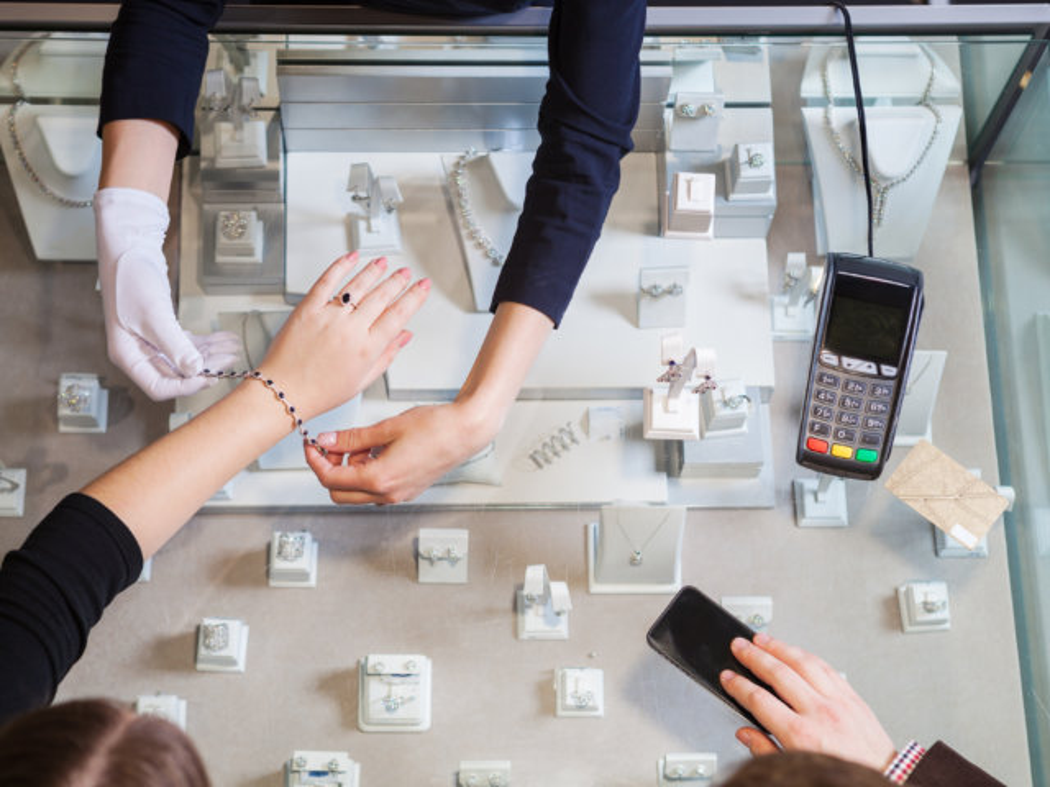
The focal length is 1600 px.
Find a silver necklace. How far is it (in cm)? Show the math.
Pixel: (849, 153)
Edge pixels: (839, 53), (881, 225)
Apparent size = √((881 − 839)² + (225 − 53)²) = 177 px
Actual size ≈ 15.4 cm
Distance = focal length × actual size ÷ apparent size = 1600 × 15.4 ÷ 177 = 139.2 cm
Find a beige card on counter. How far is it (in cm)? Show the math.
Pixel: (947, 494)
Edge pixels: (901, 463), (991, 525)
Apparent size = √((991 − 901)² + (525 − 463)²) = 109 px
Actual size ≈ 8.9 cm
Distance = focal length × actual size ÷ apparent size = 1600 × 8.9 ÷ 109 = 130.6 cm
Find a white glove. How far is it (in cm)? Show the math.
Pixel: (148, 300)
Edge pixels: (109, 189), (182, 395)
Apparent size = √((182 − 109)² + (395 − 189)²) = 219 px
Actual size ≈ 17.4 cm
Distance = focal length × actual size ÷ apparent size = 1600 × 17.4 ÷ 219 = 127.1 cm
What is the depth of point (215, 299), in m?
1.36
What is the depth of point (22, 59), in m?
1.38
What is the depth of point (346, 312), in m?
1.21
